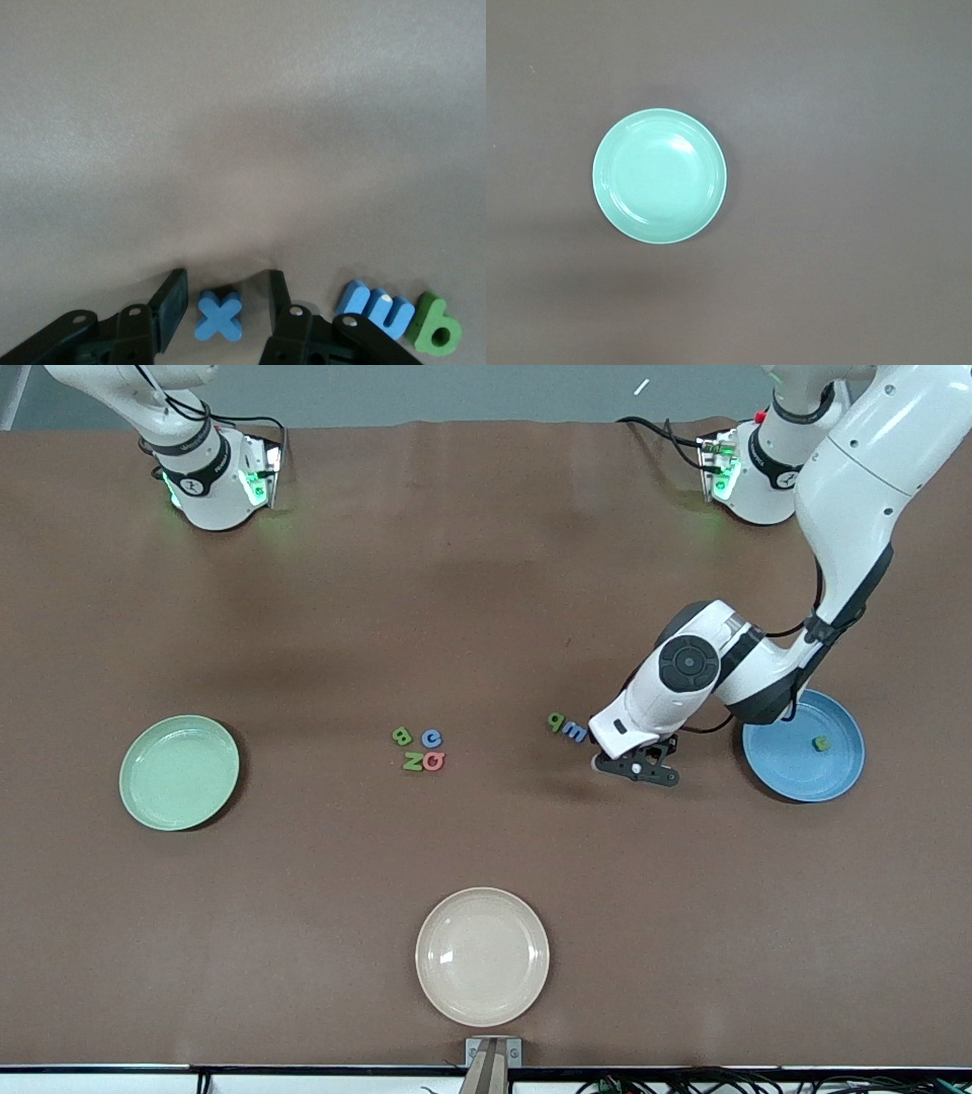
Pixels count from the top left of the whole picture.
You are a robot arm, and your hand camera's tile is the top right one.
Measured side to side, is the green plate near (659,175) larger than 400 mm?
No.
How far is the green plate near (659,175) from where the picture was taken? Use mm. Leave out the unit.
600
